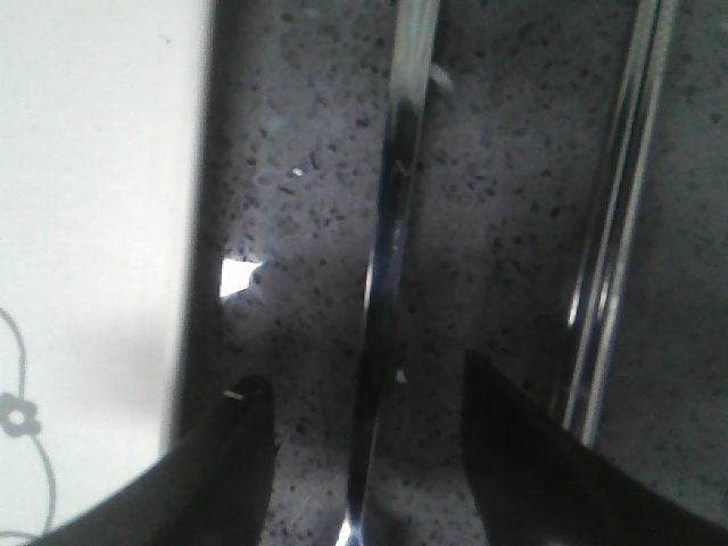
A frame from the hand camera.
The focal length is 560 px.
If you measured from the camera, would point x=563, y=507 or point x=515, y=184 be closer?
point x=563, y=507
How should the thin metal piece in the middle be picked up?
Close the gripper across its narrow width and lift it gently.
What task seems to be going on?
The gripper seems to be lining up to grasp a thin metal object.
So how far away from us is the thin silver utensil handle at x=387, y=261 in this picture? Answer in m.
0.129
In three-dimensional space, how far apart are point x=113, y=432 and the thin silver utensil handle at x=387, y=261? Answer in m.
0.077
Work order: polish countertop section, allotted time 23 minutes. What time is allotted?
The allotted time is 23 minutes.
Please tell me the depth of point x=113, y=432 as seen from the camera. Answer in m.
0.134
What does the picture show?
A close view of thin, shiny metal pieces on a dark speckled surface, with a white item bearing a floral line pattern on the left and dark gripper fingers at the bottom.
